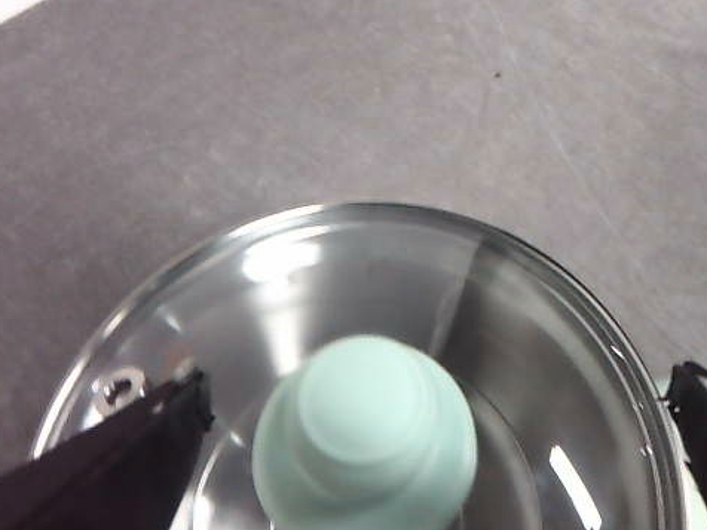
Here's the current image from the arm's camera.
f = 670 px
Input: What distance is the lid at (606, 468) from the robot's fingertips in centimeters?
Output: 7.9
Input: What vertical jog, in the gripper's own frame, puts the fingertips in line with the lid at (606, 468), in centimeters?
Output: down 5.3
